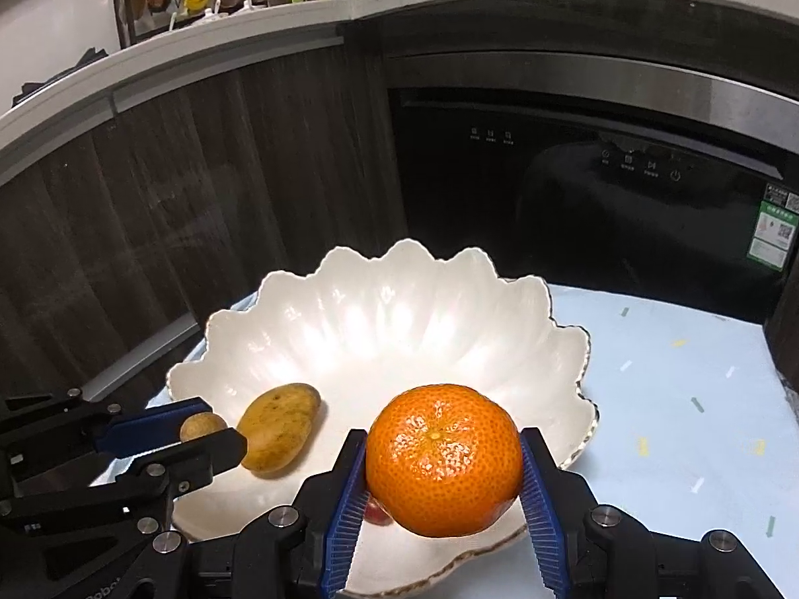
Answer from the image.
- Grasp planning: width of the small orange mandarin seen at (442, 444)? Roughly is fine.
- Approximately 39 millimetres
- which one closer to camera, the wide white scalloped bowl seen at (361, 328) or the small orange mandarin seen at (442, 444)?
- The small orange mandarin
